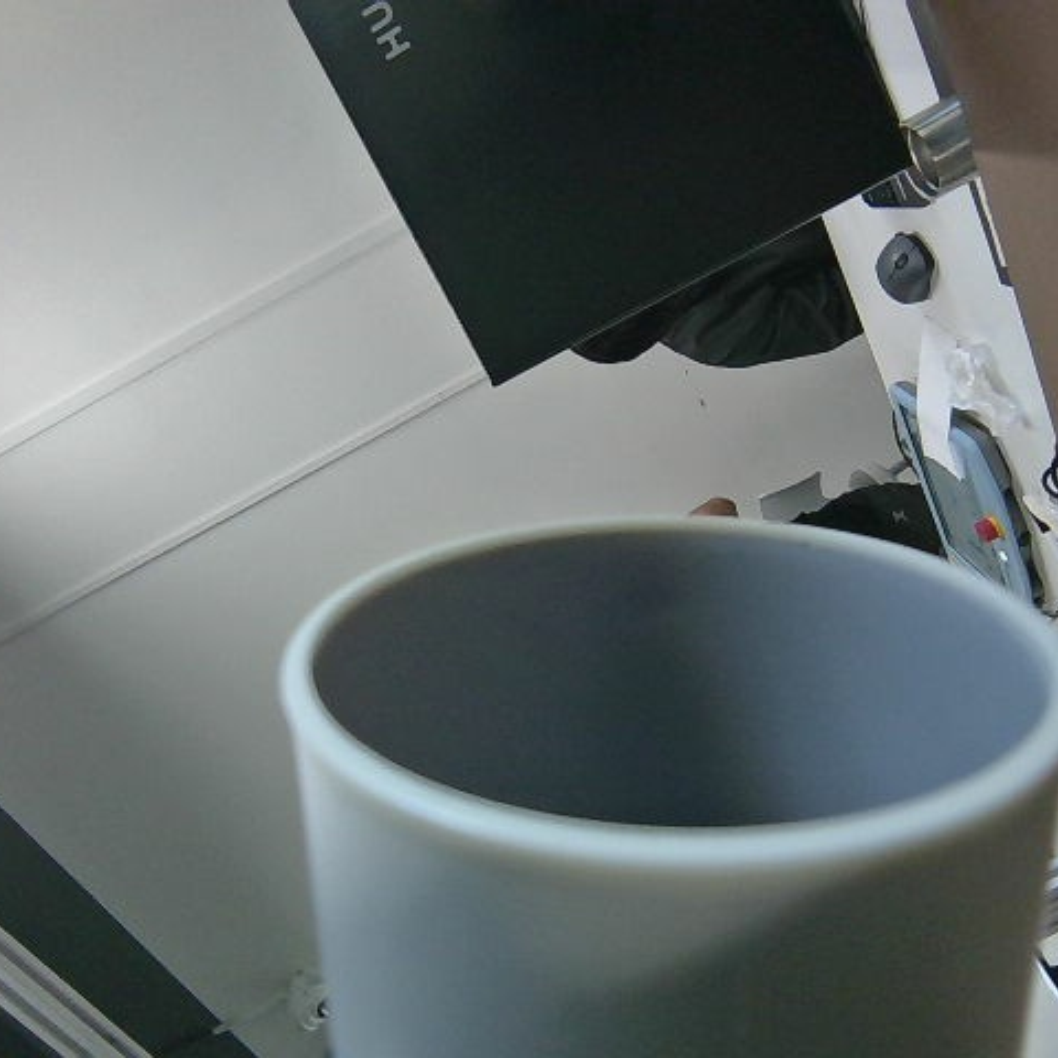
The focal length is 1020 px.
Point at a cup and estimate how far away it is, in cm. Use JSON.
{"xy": [684, 787], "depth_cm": 14.9}
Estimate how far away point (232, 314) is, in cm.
262.8
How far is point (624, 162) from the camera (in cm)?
66.8
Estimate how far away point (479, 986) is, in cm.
8.6
